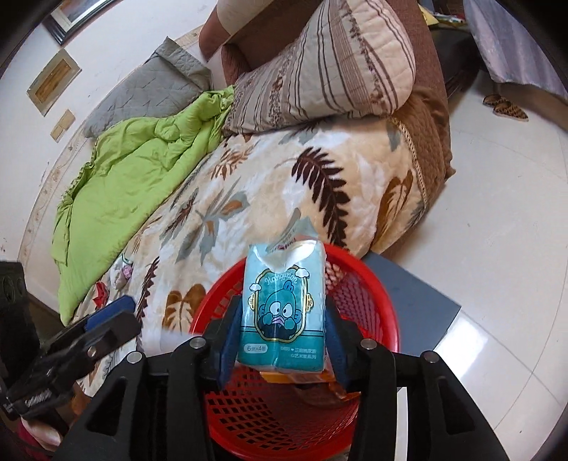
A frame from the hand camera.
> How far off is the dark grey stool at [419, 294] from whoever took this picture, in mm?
Estimated at 282 millimeters.
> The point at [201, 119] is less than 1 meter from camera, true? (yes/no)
yes
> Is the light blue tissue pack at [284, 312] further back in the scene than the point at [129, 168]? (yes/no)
no
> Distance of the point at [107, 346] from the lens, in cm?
Roughly 8.8 centimeters from the viewpoint.
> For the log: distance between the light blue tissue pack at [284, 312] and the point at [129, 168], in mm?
That's roughly 906 millimeters.
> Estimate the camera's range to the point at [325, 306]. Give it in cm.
About 10.1 centimeters.
